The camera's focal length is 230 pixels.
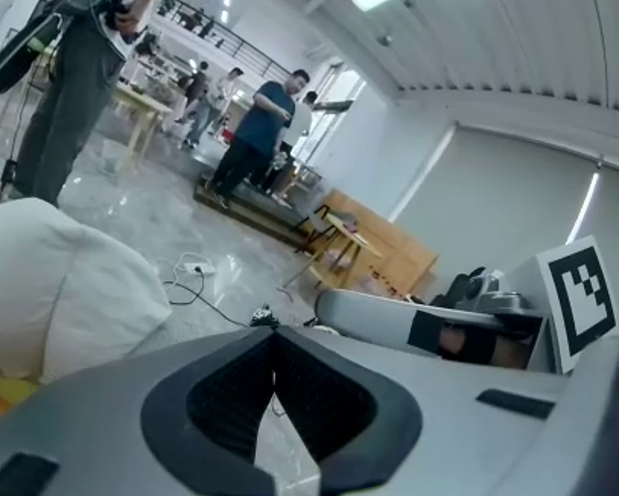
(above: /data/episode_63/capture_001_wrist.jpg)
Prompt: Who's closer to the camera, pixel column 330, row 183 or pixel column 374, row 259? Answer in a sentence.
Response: Pixel column 374, row 259 sits closer.

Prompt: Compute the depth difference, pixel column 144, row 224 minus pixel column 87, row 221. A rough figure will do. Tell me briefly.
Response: About 0.4 m further away.

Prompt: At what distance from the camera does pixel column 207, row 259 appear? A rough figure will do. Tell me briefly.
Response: 1.5 m.

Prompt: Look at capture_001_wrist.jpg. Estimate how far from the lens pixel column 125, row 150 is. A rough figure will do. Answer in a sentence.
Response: I'd estimate 1.4 m.

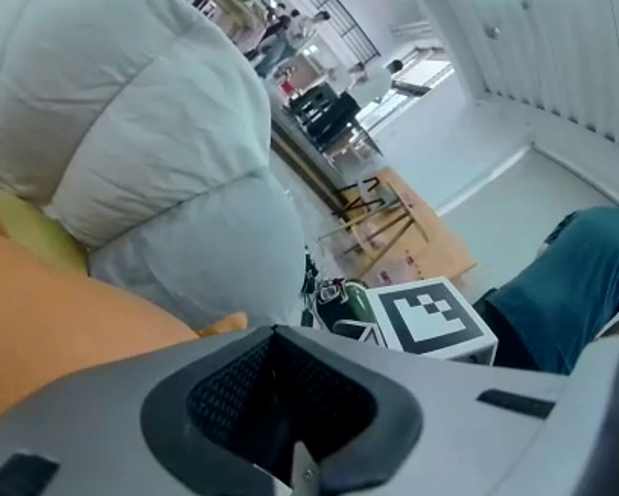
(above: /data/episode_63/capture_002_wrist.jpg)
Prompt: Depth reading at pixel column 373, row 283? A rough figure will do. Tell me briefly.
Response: 2.2 m or so.

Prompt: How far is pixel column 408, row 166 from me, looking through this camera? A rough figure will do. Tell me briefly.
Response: 3.1 m.

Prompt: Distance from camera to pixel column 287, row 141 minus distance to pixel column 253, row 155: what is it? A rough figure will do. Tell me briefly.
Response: By about 2.2 m.

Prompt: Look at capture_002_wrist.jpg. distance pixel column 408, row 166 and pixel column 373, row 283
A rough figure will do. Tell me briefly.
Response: Close to 1.9 m.

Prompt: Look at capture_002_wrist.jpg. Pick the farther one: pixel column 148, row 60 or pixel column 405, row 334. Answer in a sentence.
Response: The more distant is pixel column 148, row 60.

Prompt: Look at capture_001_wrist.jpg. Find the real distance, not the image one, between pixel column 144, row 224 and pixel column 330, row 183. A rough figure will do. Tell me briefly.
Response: About 3.0 m, straight-line.

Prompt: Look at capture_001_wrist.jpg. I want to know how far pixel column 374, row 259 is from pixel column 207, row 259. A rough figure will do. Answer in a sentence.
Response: It's about 1.7 m.

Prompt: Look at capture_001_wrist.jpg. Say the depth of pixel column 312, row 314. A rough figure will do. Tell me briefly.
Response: Looks like 1.9 m.

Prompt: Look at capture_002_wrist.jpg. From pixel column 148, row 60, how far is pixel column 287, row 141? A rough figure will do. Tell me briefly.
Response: Just about 2.6 m.

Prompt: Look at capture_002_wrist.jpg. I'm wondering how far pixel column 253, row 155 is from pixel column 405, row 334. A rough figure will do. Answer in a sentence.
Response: That's roughly 0.3 m.

